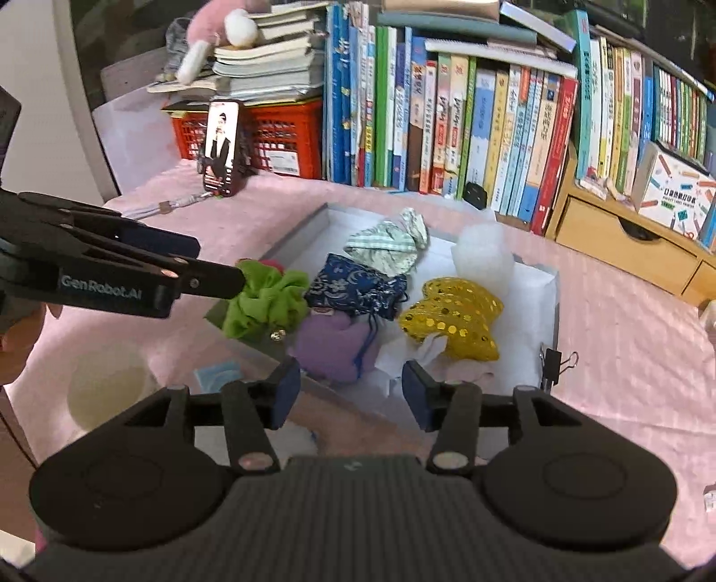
### Work out which of the shallow grey tray located at (308, 219) and the green scrunchie located at (265, 304) is closer to the camera. Answer in a sentence.
Depth-wise, of the shallow grey tray located at (308, 219) and the green scrunchie located at (265, 304), the nearer is the green scrunchie.

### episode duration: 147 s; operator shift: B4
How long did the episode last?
The episode lasted 147 seconds.

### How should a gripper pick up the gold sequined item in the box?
Grip it gently around its middle so the sequins don't snag or come off.

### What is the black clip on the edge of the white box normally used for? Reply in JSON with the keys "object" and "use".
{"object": "binder clip", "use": "holding sheets of paper together"}

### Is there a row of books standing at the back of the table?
Yes, there is.

### How far from the green scrunchie located at (265, 304) is the gold sequined cushion located at (452, 318)? A rough figure will do. Answer in a sentence.
distance from the gold sequined cushion located at (452, 318) to the green scrunchie located at (265, 304) is roughly 0.15 m

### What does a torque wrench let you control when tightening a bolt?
It lets you control how much turning force is applied to the bolt.

